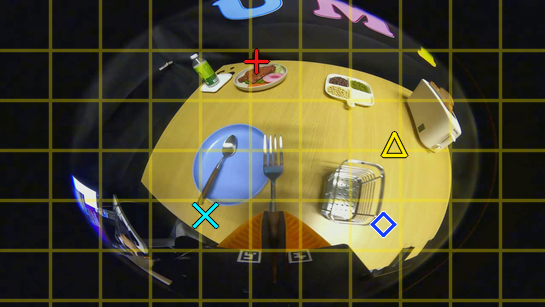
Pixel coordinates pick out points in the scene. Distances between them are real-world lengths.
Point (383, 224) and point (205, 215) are 40.8 cm apart.
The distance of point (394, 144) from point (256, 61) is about 73.6 cm.
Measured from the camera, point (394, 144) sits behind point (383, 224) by 6.7 cm.
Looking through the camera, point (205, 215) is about 27.7 cm away.
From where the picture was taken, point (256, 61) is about 55.2 cm away.
